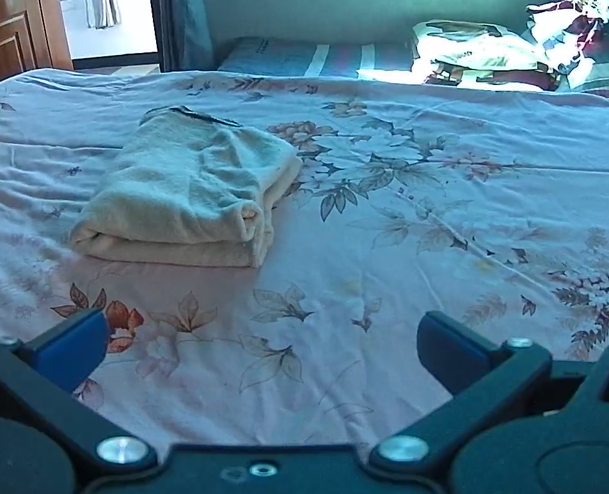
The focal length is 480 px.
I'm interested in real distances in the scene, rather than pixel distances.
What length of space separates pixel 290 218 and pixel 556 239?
0.962 feet

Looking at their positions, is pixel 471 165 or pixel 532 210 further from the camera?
pixel 471 165

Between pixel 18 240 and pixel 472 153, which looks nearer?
pixel 18 240

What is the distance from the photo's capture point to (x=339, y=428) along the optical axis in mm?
314

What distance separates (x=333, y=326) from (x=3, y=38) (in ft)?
8.296

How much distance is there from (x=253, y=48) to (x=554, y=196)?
1.836 meters

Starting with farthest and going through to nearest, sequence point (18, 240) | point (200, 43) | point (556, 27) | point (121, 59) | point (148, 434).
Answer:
point (121, 59) → point (200, 43) → point (556, 27) → point (18, 240) → point (148, 434)

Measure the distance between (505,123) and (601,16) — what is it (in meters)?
1.280

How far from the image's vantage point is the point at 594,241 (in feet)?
1.497

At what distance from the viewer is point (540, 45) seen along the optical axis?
5.332 ft

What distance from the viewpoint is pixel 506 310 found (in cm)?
39.5

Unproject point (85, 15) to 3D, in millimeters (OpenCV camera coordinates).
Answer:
(-1945, -2055, 3563)

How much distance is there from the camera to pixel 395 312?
396 mm

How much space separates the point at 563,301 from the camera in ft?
1.308

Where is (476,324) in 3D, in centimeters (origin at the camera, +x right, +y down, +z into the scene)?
(14.6, 6.8, 38.3)

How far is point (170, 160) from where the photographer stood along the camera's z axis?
0.532 m

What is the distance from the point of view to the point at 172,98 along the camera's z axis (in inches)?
31.76

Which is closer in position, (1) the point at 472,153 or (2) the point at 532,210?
(2) the point at 532,210

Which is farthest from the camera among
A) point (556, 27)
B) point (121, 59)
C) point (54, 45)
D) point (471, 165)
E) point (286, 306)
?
point (121, 59)

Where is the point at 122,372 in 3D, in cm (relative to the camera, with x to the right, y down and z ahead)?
(-14.5, 10.4, 35.6)

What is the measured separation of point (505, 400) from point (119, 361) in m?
0.353

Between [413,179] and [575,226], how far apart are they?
20.6cm

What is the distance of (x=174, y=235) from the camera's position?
437 millimetres
